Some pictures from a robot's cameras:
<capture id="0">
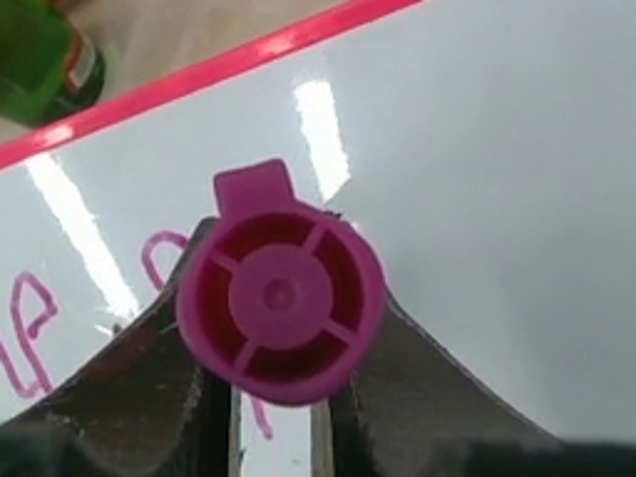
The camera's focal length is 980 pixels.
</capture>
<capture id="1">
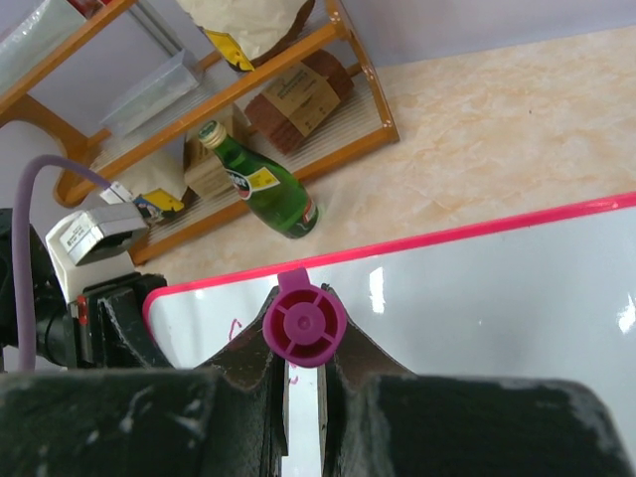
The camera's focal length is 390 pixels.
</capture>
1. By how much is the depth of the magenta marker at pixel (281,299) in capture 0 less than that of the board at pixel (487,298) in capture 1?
9.6 centimeters.
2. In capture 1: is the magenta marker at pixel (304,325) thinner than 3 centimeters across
Yes.
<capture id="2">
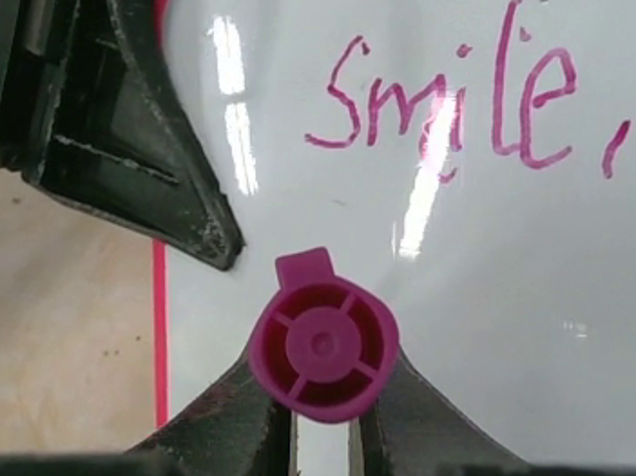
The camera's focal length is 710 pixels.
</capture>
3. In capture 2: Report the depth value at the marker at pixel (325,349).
8.7 centimeters.
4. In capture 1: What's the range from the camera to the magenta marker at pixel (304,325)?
7.8 centimeters.
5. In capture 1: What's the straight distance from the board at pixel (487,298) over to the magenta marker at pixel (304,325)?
12.7 centimeters.
